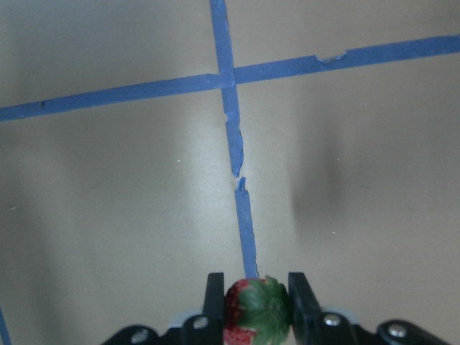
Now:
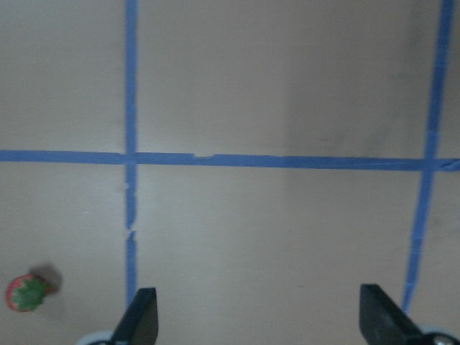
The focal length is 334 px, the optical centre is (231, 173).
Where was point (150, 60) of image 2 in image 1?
out of view
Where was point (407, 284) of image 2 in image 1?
out of view
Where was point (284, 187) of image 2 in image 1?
out of view
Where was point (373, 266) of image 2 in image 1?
out of view
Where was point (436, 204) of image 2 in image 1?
out of view
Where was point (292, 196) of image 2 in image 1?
out of view
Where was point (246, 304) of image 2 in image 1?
out of view
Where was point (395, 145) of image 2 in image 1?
out of view
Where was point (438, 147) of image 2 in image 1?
out of view
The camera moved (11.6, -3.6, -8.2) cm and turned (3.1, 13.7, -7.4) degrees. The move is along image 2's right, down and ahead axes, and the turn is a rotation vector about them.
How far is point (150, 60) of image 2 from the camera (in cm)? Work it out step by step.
Match in image 1: out of view, so can't triangulate
Depth by eye ~ 27.2 cm
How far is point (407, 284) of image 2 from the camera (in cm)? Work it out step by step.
Match in image 1: out of view, so can't triangulate
Depth by eye ~ 30.3 cm
